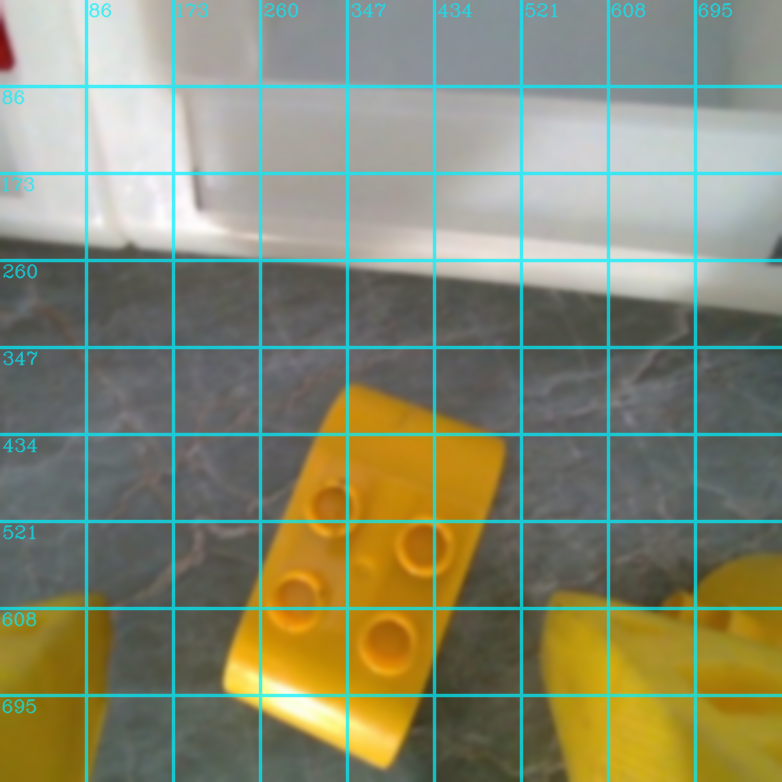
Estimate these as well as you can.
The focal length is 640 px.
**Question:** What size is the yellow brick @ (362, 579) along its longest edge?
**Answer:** 5.8 centimetres

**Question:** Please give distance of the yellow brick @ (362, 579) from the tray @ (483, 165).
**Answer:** 6.7 centimetres

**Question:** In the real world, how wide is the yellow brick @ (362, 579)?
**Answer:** 3.1 centimetres

